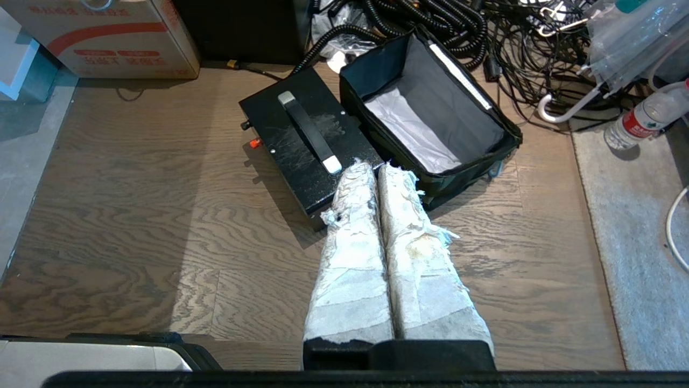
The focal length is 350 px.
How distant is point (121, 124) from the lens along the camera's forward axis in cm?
81.9

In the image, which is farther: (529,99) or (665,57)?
(529,99)

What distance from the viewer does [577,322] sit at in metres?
0.66

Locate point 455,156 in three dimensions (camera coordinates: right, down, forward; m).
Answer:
(0.242, -0.090, 0.775)

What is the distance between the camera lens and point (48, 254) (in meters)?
0.71

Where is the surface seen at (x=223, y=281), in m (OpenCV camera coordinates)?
(-0.244, 0.168, 0.687)

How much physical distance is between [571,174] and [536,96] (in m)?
0.20

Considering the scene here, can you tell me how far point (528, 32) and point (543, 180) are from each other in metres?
0.38

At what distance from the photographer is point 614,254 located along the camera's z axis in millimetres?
703

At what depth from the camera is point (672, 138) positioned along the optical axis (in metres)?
0.79

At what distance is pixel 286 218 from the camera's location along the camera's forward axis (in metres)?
0.73

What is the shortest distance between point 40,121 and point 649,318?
139.3 centimetres

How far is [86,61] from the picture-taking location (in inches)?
31.82

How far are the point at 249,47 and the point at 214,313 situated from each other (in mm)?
598

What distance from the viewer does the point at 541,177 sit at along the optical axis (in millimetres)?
755

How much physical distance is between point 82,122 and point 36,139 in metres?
0.10

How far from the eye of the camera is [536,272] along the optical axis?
0.69m

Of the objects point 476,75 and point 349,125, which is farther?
point 476,75

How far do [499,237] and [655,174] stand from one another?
39.6 centimetres

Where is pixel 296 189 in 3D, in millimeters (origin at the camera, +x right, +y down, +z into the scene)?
(-87, -13, 601)
